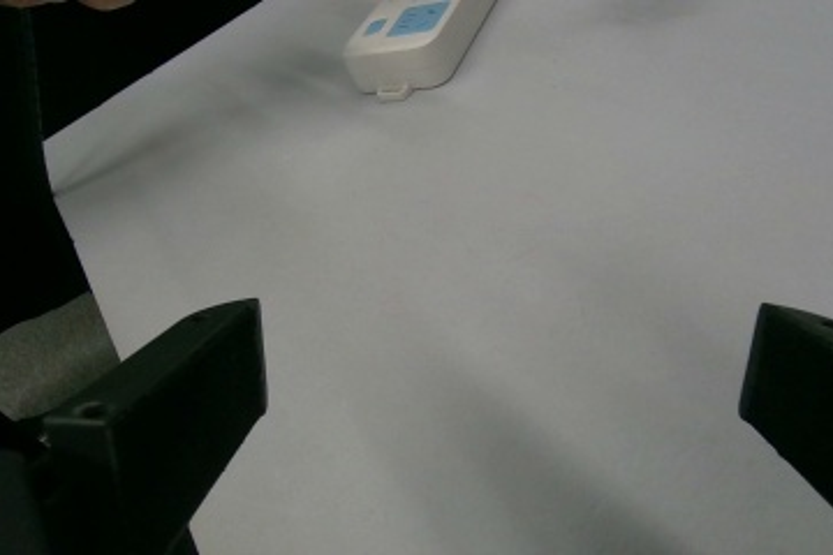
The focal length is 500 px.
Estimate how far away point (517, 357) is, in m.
0.178
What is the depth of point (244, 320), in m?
0.089
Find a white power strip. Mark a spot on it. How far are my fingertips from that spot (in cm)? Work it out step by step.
Where the fingertips would meet: at (490, 306), depth ≈ 11.2 cm
White power strip: at (408, 45), depth ≈ 29.2 cm
Ahead = object depth − fingertip depth = 29.2 − 11.2 = 18.0 cm
Right of the fingertips ≈ -3.3 cm
Down from the fingertips ≈ -14.1 cm
Distance = √(ahead² + right² + down²) = √(18.0² + (-3.3)² + (-14.1)²) = 23.1 cm
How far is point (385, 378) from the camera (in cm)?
19.2
